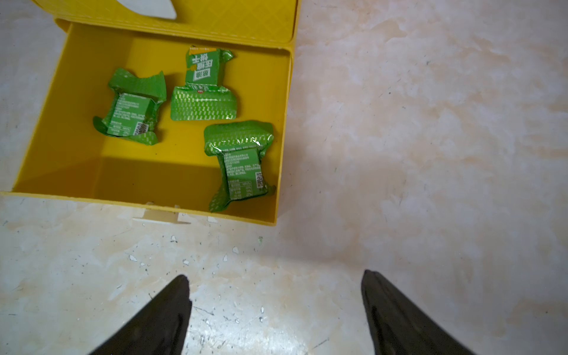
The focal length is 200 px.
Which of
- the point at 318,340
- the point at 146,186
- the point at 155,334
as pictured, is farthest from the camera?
the point at 146,186

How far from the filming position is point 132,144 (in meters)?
0.210

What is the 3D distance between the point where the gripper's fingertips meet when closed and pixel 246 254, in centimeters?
10.2

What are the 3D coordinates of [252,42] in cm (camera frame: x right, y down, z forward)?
(-1.8, -8.8, 14.7)

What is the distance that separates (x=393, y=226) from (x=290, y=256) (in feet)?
0.350

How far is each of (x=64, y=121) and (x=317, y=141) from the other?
0.230m

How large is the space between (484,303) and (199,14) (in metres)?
0.326

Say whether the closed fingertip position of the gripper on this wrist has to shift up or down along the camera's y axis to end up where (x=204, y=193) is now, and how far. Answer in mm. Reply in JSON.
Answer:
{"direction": "up", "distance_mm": 29}

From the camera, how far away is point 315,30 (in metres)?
0.247

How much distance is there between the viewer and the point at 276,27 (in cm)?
13.2

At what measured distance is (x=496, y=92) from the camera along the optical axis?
9.17 inches

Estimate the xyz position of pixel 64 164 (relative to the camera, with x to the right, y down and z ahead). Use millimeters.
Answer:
(-183, -5, 170)

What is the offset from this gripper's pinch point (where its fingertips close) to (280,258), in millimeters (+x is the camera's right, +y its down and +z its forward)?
(3, 27, 94)

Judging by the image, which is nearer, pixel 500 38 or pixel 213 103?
pixel 213 103

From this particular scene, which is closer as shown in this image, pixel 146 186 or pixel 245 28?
pixel 245 28

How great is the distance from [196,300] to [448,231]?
0.251 m

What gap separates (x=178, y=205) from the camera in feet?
0.645

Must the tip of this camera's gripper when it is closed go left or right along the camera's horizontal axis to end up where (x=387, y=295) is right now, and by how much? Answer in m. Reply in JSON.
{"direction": "right", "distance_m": 0.042}

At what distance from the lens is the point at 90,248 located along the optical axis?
0.189m

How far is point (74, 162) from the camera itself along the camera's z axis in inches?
7.04

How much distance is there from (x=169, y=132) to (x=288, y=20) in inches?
6.28

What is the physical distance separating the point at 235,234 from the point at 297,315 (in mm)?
88

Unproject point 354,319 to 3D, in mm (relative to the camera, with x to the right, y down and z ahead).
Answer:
(70, 124, 179)

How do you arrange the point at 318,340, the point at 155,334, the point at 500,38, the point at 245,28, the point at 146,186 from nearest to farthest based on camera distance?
1. the point at 155,334
2. the point at 245,28
3. the point at 318,340
4. the point at 146,186
5. the point at 500,38

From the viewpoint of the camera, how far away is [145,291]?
0.181m

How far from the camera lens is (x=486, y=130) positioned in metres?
0.223

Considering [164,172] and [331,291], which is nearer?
[331,291]
